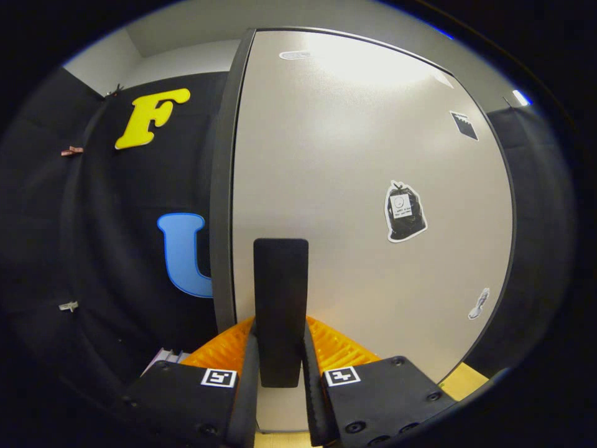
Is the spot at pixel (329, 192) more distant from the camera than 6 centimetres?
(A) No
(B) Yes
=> B
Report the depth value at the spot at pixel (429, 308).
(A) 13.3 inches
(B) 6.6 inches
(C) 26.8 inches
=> B
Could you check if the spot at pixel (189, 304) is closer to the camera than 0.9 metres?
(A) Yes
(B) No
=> A
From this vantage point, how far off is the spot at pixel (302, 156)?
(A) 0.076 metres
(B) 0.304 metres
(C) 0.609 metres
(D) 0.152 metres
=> D
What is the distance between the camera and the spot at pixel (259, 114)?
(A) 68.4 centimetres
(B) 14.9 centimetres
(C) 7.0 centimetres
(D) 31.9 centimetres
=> B
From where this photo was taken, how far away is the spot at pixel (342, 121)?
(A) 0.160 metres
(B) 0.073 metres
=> A
